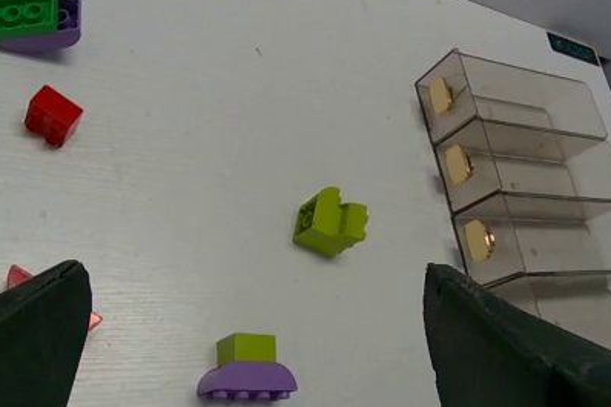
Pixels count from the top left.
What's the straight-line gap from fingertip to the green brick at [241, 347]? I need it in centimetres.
27.7
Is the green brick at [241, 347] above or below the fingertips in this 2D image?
below
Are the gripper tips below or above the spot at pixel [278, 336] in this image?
above
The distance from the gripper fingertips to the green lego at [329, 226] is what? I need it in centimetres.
34.2
